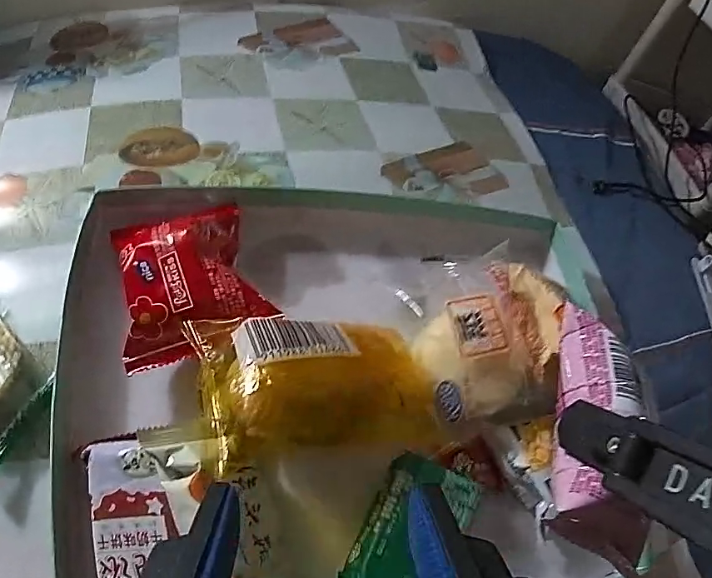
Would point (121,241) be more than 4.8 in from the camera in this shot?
yes
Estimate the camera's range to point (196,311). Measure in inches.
8.5 in
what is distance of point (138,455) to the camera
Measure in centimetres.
18.4 cm
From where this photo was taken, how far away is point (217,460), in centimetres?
17.5 cm
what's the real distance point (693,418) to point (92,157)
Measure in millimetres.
462 mm
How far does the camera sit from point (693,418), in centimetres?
32.1 cm
